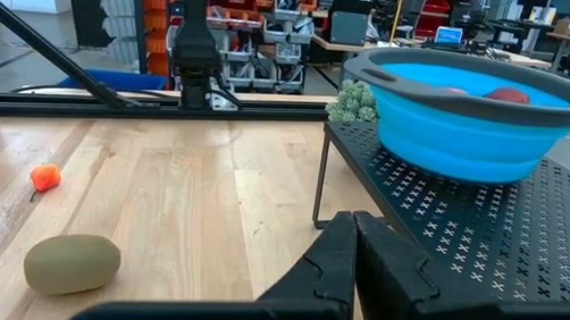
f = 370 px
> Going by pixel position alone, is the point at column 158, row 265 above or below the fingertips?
The point at column 158, row 265 appears below the fingertips in the photo.
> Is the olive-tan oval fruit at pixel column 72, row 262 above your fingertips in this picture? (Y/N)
N.
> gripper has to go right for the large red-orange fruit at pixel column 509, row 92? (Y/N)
Y
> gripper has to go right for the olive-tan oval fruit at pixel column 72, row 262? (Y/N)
N
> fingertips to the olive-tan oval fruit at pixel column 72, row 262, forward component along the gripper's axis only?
The gripper's remaining advance to be level with the olive-tan oval fruit at pixel column 72, row 262 is 16.1 cm.
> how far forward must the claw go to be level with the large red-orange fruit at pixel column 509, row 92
Along the tool axis, the large red-orange fruit at pixel column 509, row 92 sits beyond the tool tip by 25.0 cm.
